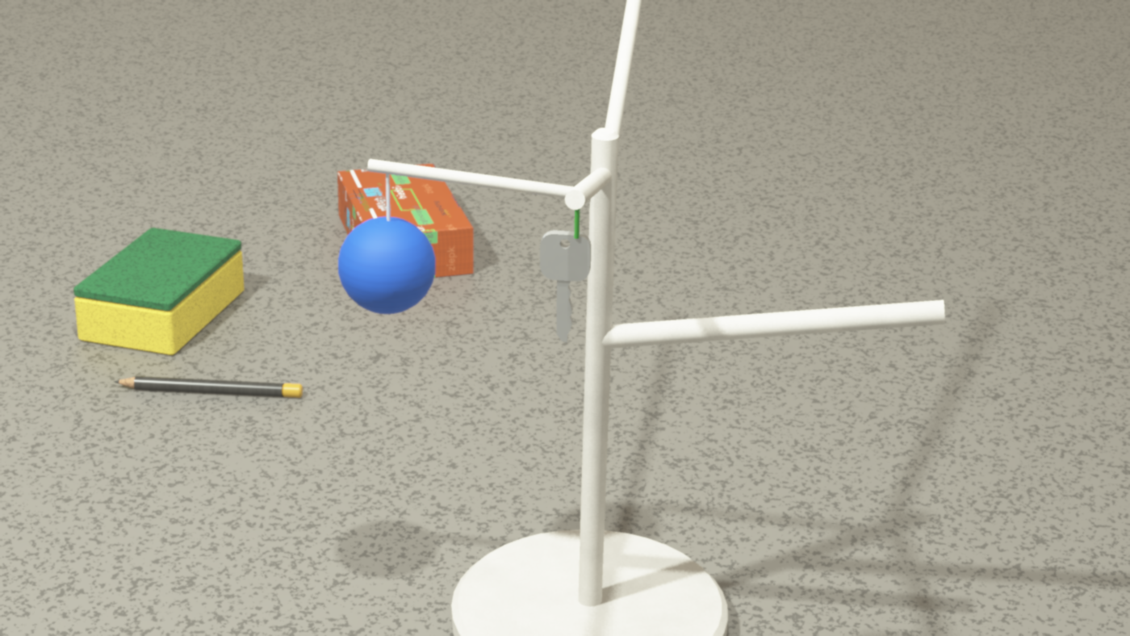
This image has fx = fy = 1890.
Distance of the ball located at (387, 265) from the lens?
Close to 80.6 cm.
Give the range difference of the sponge located at (159, 290) relative to point (589, 557).
26.2 cm.
Please compute the straight-line distance between the sponge located at (159, 290) and the pen located at (213, 387).
Somewhere around 8.2 cm.
Find the distance between the key located at (564, 270) and the camera.
Looks like 72.2 cm.
